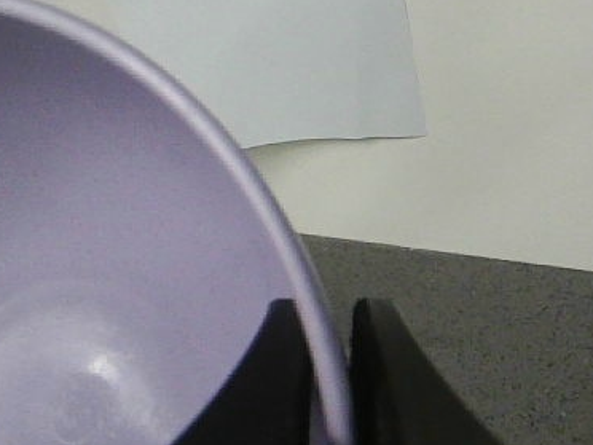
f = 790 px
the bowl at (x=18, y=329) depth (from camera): 164 mm.
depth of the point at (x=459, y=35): 519 mm.
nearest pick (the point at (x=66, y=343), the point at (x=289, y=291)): The point at (x=289, y=291).
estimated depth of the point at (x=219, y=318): 146 mm.
